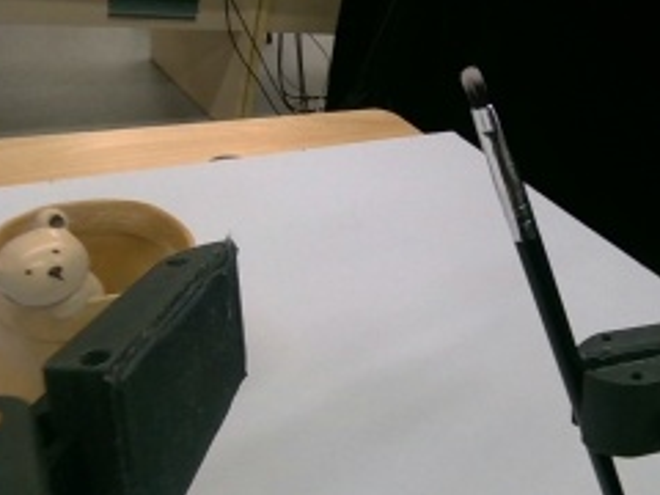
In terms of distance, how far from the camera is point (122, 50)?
217.0 centimetres

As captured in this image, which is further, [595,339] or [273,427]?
[273,427]

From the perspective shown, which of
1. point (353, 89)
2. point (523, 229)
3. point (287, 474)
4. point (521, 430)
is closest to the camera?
point (523, 229)

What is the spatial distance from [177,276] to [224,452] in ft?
0.69

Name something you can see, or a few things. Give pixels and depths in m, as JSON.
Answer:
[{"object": "cup", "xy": [61, 284], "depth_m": 0.214}, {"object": "brush", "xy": [529, 246], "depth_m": 0.127}]

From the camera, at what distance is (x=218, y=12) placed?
1587mm

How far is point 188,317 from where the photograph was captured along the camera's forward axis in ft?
0.27

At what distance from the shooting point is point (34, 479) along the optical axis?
0.187 feet

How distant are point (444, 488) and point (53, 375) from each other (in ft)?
0.83

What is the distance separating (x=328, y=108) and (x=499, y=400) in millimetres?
1369

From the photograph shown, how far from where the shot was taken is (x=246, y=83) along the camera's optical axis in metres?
1.75

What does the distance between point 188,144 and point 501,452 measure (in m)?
0.37

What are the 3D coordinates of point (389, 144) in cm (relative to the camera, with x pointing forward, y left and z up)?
(57.9, -5.9, 10.0)

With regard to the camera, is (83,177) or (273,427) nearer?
(273,427)

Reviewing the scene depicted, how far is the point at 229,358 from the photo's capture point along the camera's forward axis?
9.4cm

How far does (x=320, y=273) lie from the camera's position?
0.40 m

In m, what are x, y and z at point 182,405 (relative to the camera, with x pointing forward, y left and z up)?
(0.079, 0.018, -0.020)

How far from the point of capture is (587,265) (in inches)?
18.74
